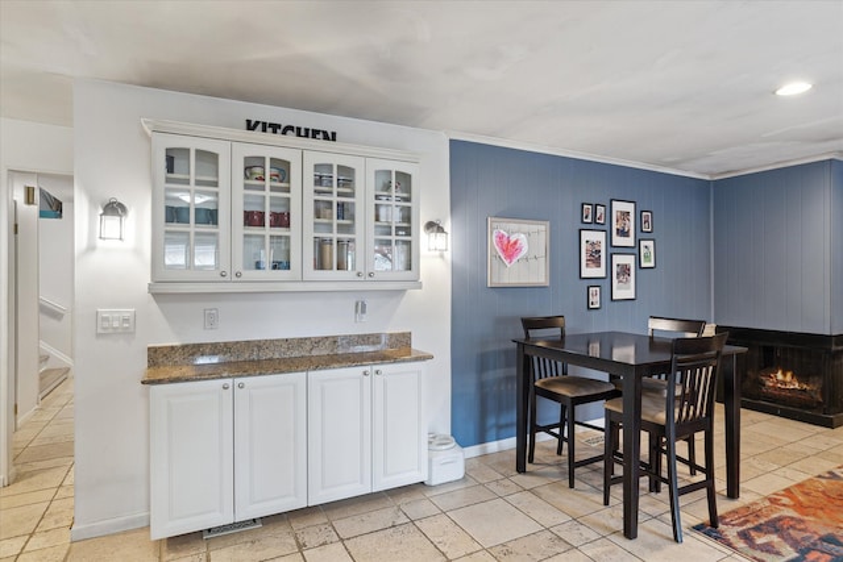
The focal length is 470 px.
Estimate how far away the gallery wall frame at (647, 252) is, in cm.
472.7
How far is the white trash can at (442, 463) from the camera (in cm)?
319.9
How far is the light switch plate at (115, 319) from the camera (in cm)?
262.9
